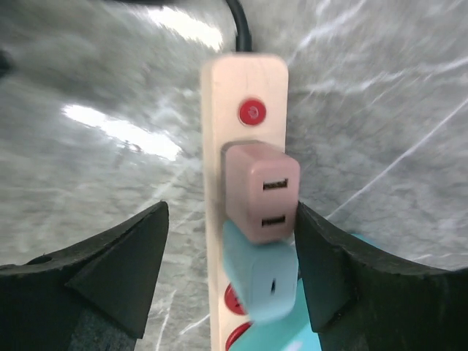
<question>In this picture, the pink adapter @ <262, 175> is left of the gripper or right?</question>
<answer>right</answer>
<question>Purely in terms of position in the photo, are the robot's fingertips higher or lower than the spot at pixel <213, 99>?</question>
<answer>lower</answer>
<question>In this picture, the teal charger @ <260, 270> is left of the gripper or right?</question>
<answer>right</answer>
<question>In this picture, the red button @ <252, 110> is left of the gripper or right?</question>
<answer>right</answer>
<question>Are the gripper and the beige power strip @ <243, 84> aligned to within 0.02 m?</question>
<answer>no</answer>
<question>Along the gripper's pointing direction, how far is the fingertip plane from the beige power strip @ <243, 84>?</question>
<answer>~5.8 cm</answer>
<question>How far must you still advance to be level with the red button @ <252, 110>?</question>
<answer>~5.0 cm</answer>
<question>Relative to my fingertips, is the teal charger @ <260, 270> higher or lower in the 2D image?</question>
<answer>lower</answer>
